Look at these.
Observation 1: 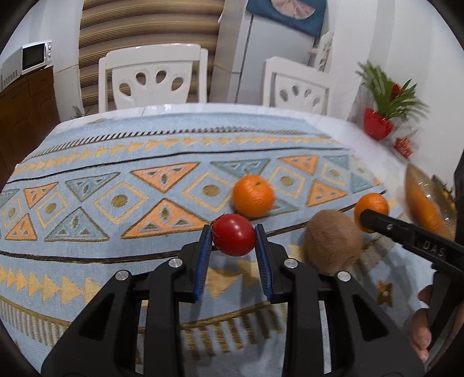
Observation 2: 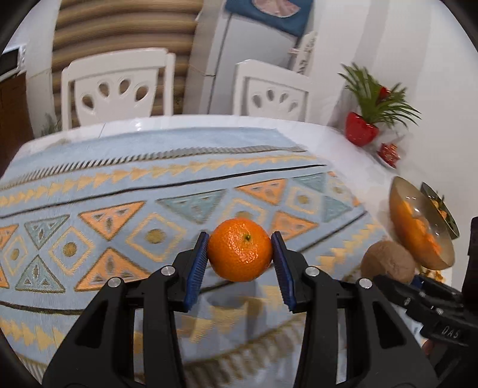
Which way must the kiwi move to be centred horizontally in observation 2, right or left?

left

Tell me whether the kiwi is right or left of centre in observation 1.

right

